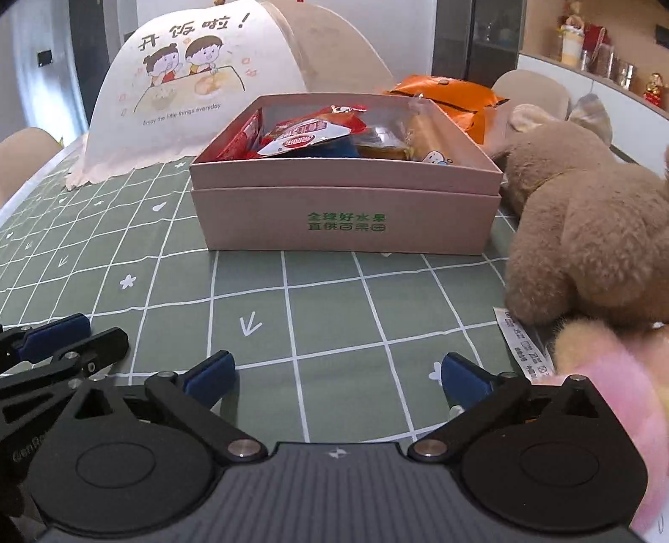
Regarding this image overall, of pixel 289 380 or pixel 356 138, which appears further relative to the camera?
pixel 356 138

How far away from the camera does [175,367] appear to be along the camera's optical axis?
14.9cm

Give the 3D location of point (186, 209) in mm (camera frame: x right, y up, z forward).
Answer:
(-134, 56, 260)

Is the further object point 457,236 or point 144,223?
point 144,223

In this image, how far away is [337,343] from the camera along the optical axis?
162 mm

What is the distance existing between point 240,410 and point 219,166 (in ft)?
0.45

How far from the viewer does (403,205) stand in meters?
0.19

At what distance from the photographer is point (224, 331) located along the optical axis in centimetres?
16.7

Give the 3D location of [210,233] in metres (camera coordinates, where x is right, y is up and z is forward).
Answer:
(-0.086, 0.027, 0.207)

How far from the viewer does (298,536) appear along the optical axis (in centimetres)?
3.4

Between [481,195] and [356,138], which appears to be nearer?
[481,195]

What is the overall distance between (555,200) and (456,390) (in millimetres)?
127

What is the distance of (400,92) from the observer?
335 mm

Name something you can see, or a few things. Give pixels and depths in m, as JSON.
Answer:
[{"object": "pink box", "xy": [347, 216], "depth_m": 0.194}, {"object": "red-and-white packet", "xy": [305, 137], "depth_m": 0.215}, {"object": "orange bag", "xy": [453, 97], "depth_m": 0.310}, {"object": "brown plush toy", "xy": [588, 224], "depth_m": 0.106}, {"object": "green checked tabletop", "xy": [326, 300], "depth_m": 0.183}]

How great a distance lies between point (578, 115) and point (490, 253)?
172 mm

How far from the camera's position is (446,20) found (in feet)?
4.33

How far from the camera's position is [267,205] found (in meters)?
0.19

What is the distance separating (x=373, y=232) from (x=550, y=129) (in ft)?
0.58
